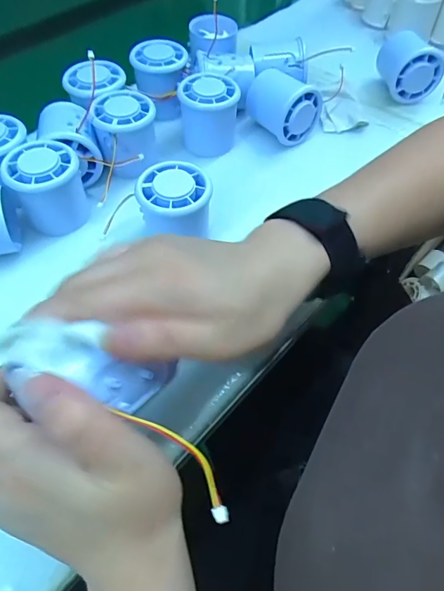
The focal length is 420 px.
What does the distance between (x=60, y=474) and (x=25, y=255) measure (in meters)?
0.233

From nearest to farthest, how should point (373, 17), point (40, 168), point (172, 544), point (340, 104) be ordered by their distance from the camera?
point (172, 544) < point (40, 168) < point (340, 104) < point (373, 17)

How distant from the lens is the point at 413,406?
0.542ft

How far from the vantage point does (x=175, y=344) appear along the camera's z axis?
168 mm

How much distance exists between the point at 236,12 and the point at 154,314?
149.4 centimetres

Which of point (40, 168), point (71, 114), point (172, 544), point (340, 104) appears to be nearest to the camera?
point (172, 544)

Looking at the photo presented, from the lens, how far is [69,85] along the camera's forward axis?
1.234 feet

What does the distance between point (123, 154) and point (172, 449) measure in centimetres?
25.2

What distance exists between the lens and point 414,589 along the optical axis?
0.413 ft

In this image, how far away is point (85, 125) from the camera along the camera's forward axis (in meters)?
0.358

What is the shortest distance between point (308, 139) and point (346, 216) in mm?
243

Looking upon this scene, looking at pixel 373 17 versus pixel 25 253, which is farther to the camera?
pixel 373 17

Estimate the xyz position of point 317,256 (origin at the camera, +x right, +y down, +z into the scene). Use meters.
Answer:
(0.049, -0.020, 0.214)

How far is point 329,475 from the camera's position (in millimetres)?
171

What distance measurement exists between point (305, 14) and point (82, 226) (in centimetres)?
48.6

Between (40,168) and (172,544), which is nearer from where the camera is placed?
(172,544)

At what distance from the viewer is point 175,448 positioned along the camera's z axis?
258mm

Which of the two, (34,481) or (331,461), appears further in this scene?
(331,461)

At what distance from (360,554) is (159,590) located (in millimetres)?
80

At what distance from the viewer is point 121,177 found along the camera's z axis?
0.383 metres

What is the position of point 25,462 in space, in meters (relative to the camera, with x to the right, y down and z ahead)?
(-0.072, 0.061, 0.152)

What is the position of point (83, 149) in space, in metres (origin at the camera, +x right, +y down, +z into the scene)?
(-0.115, -0.123, 0.349)

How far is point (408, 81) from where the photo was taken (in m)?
0.447
